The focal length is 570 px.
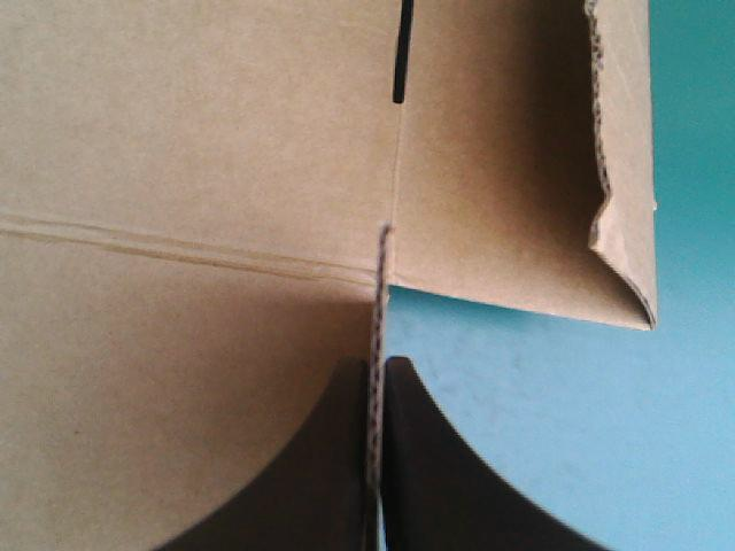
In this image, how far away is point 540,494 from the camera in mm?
223

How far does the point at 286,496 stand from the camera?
7.0cm

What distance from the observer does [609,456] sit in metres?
0.23

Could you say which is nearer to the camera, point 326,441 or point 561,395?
point 326,441

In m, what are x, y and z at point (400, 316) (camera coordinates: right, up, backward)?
(0.013, -0.025, -0.213)

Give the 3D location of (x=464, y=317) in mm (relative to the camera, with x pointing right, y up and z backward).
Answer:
(38, -27, -222)

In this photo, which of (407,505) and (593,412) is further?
(593,412)

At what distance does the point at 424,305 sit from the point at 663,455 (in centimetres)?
12.5

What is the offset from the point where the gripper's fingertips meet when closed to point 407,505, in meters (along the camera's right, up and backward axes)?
(0.004, 0.001, 0.053)

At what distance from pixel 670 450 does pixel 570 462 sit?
0.05 m

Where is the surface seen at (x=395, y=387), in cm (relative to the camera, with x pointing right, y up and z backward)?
(0.5, -2.5, -10.2)

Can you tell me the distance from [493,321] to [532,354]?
0.071 ft

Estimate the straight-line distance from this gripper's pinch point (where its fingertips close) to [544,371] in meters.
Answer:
0.13

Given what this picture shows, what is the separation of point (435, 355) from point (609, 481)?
9.2 centimetres

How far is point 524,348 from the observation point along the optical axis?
22.9cm

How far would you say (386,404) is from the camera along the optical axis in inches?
3.86

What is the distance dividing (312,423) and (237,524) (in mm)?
28

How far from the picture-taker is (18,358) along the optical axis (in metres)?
0.17

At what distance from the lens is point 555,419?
0.755 ft

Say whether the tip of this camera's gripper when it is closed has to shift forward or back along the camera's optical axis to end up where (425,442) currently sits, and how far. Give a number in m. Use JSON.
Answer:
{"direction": "back", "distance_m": 0.038}

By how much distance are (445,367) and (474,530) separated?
15.6 cm

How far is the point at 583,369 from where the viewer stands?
0.24 meters

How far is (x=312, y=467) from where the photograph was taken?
7.8cm
